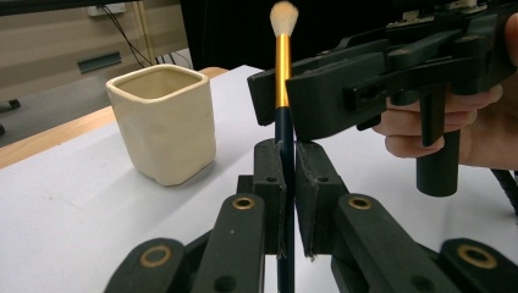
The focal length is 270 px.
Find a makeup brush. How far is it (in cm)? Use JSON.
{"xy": [282, 15], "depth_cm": 11.6}
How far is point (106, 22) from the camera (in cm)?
128.8
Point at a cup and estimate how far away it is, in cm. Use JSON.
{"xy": [160, 100], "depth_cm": 23.0}
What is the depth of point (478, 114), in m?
0.17
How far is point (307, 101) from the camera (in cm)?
9.5
